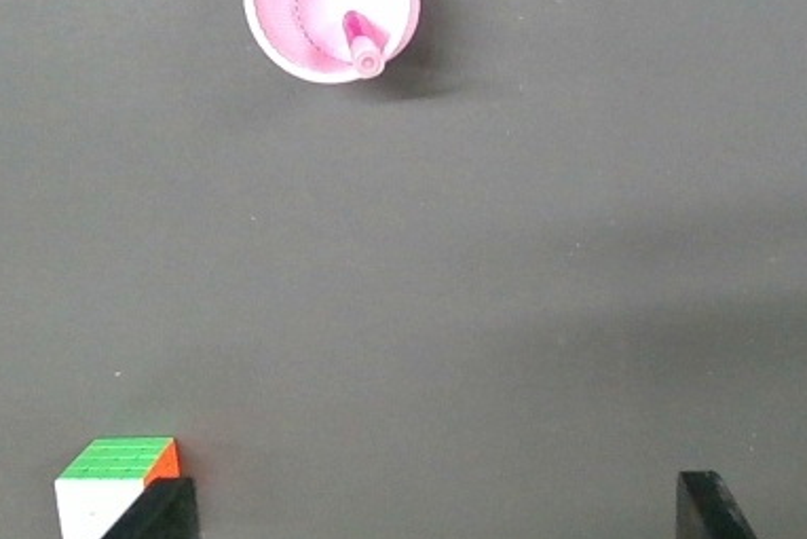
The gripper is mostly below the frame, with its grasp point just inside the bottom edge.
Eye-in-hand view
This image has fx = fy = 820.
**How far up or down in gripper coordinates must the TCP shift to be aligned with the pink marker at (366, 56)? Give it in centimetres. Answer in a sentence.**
The up/down move of the end effector in its own frame that lines it up with the pink marker at (366, 56) is 12.7 cm up.

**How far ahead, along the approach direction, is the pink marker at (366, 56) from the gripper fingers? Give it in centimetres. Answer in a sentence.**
Projected onto the approach axis, the distance from the fingertips to the pink marker at (366, 56) comes to 31.1 cm.

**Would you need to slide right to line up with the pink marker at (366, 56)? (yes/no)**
No.

